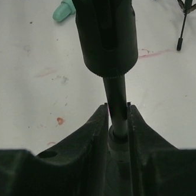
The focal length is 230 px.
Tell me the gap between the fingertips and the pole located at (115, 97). 2.6 cm
